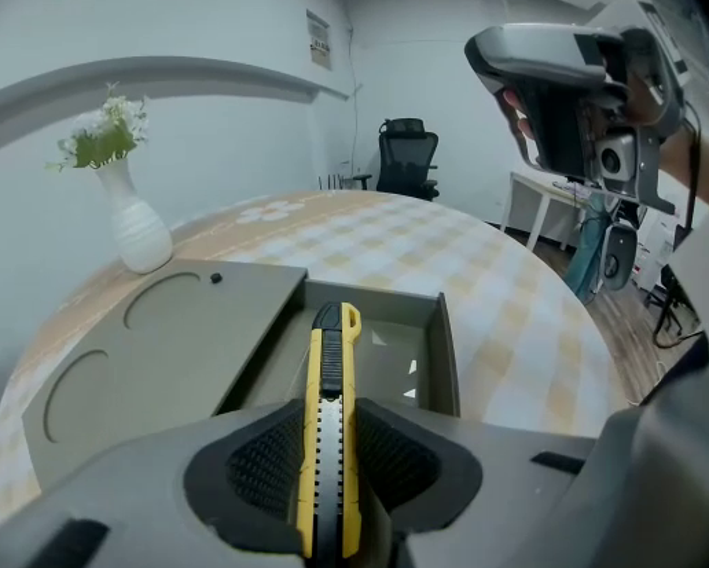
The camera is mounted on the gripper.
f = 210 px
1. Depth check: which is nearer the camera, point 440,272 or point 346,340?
Point 346,340
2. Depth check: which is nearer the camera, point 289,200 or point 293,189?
Point 289,200
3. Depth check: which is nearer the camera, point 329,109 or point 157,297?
Point 157,297
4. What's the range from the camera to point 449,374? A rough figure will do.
Around 10cm
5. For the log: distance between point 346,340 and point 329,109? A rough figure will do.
Around 251cm
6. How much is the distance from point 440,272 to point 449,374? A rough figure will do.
Around 17cm
